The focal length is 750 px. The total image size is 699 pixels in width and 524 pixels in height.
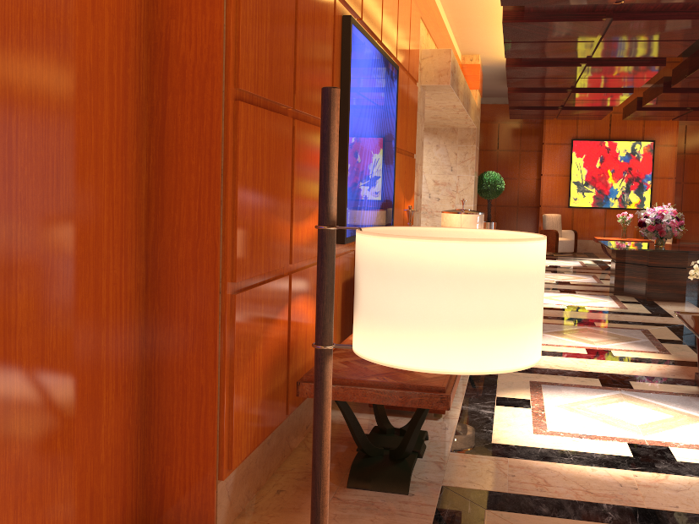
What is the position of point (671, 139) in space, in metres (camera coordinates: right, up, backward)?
(7.97, 3.04, -18.40)

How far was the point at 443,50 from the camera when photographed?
8809 mm

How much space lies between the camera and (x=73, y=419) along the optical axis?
2.67m

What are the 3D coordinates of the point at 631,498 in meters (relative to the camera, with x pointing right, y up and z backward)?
(1.40, -1.17, -3.74)

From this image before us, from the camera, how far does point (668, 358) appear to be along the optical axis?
694cm

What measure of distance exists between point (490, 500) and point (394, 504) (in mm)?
479

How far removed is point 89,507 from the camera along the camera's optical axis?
9.20ft

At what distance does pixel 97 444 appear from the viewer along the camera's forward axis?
9.31 feet

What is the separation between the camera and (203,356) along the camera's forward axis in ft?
10.2

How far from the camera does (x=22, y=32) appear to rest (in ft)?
7.46

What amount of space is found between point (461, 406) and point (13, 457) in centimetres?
344

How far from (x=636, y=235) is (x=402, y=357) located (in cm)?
1911

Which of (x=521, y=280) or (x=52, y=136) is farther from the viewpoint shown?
(x=52, y=136)

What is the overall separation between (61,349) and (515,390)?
389cm

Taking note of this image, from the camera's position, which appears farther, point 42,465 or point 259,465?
point 259,465

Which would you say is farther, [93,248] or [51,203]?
[93,248]

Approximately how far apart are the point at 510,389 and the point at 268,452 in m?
2.50

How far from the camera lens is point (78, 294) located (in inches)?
104

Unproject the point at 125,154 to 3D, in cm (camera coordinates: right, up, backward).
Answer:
(-87, 42, -291)

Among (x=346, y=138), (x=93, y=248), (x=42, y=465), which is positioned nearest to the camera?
(x=42, y=465)

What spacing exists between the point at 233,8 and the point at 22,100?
1.03 metres

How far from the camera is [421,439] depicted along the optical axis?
4237mm

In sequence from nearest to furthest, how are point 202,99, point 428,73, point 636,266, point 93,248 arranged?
1. point 93,248
2. point 202,99
3. point 428,73
4. point 636,266
